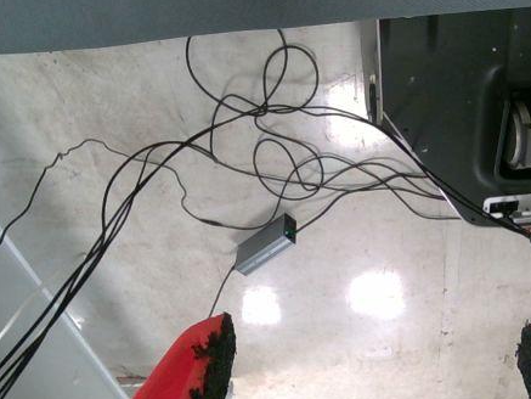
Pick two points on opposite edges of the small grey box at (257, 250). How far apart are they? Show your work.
True size ≈ 22.0 cm
Edge pixels: (233, 267), (295, 224)
Size in pixels = √((295 - 233)² + (267 - 224)²) = 75 px
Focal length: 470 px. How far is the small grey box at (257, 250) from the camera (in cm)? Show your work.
Distance = focal length · true size / size in pixels = 470 · 22.0 / 75 = 137.9 cm
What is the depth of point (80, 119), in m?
1.16
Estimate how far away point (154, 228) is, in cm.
140.6
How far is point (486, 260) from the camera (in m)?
1.54
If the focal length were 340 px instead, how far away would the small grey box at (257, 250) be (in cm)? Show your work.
Distance = focal length · true size / size in pixels = 340 · 22.0 / 75 = 99.7 cm
